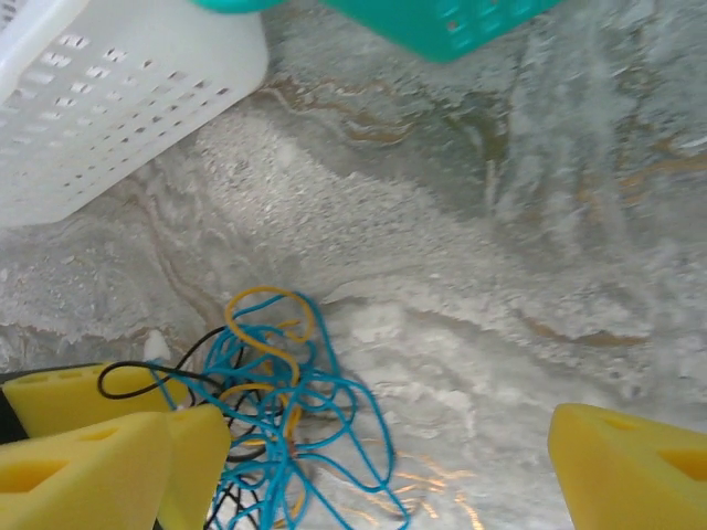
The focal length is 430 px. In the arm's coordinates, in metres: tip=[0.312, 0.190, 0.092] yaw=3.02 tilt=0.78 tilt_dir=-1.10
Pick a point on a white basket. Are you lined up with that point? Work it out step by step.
White basket: at (108, 82)
Going straight down, the gripper lands at: (458, 391)
Gap right in the image ≈ -0.099 m
Gap up in the image ≈ 0.114 m
Image right, in the arm's axes = (cos(yaw), sin(yaw)) = (cos(3.02), sin(3.02)) = (-0.993, 0.121)
Image up, in the arm's axes = (-sin(yaw), cos(yaw)) = (-0.121, -0.993)
Move = gap right × image right + gap up × image up = -0.099 × (-0.993, 0.121) + 0.114 × (-0.121, -0.993) = (0.085, -0.125) m
Goal = tip + move = (0.312, 0.190) + (0.085, -0.125) = (0.397, 0.065) m
Length of the move = √(0.085² + (-0.125)²) = 0.151 m
Lined up (within 0.02 m)? 0.151 ≥ 0.02, so no
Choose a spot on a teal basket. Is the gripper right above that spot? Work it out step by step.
Teal basket: at (440, 30)
Going straight down, the gripper lands at: (458, 391)
Gap right in the image ≈ 0.013 m (measured parallel to the ground, though from here the point appears left of the landing spot)
Gap up in the image ≈ 0.118 m
Image right, in the arm's axes = (cos(yaw), sin(yaw)) = (cos(3.02), sin(3.02)) = (-0.993, 0.121)
Image up, in the arm's axes = (-sin(yaw), cos(yaw)) = (-0.121, -0.993)
Move = gap right × image right + gap up × image up = 0.013 × (-0.993, 0.121) + 0.118 × (-0.121, -0.993) = (-0.027, -0.116) m
Goal = tip + move = (0.312, 0.190) + (-0.027, -0.116) = (0.285, 0.074) m
Length of the move = √((-0.027)² + (-0.116)²) = 0.119 m
Lined up (within 0.02 m)? 0.119 ≥ 0.02, so no
